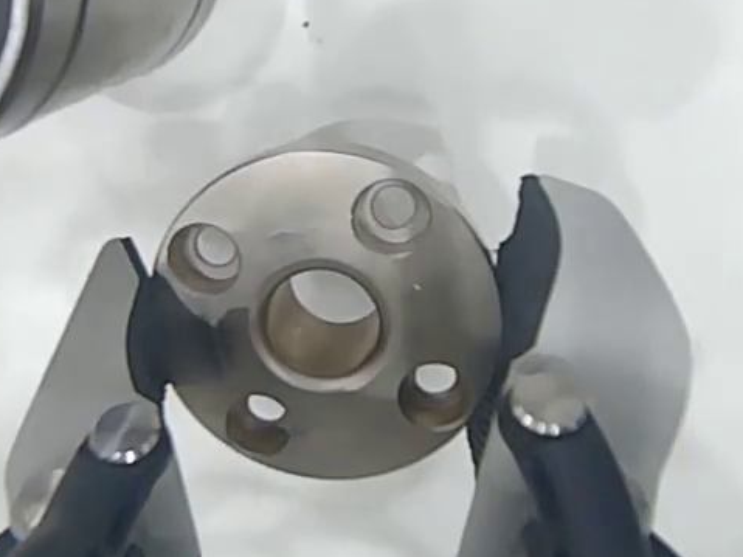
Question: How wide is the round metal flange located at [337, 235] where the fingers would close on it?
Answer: roughly 0.043 m

